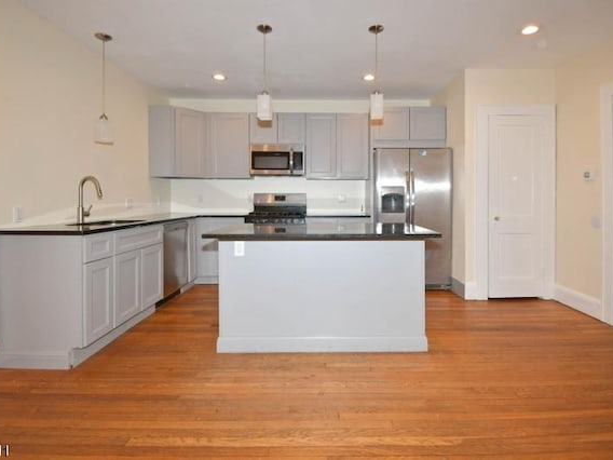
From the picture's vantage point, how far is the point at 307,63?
13.5ft

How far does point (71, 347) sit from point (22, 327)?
35cm

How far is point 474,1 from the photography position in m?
2.90

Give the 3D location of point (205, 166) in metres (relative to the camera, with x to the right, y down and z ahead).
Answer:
(-1.39, -0.86, 5.32)

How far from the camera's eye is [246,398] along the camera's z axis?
2212mm

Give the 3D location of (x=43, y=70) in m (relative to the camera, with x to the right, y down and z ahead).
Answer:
(-2.02, -1.22, 2.95)

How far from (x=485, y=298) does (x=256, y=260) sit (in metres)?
2.91

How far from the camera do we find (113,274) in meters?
2.98

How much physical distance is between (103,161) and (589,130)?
476 centimetres

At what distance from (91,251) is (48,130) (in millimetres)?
1107

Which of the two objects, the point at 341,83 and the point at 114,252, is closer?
the point at 114,252

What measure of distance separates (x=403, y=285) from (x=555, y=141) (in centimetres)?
287

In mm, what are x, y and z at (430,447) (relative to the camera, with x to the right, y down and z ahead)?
(562, 991, 1793)

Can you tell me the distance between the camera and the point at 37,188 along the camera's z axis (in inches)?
113

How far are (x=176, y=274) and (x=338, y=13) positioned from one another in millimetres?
3181

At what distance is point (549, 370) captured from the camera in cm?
261

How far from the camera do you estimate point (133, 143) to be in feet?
14.9

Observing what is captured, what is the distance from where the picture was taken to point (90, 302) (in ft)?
8.77

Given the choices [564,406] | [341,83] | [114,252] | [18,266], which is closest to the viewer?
[564,406]

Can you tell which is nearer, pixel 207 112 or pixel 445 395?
pixel 445 395

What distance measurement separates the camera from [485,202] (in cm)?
441

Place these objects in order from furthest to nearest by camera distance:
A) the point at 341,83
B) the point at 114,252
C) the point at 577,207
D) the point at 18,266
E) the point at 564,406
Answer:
1. the point at 341,83
2. the point at 577,207
3. the point at 114,252
4. the point at 18,266
5. the point at 564,406

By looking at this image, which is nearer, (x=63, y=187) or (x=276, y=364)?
(x=276, y=364)
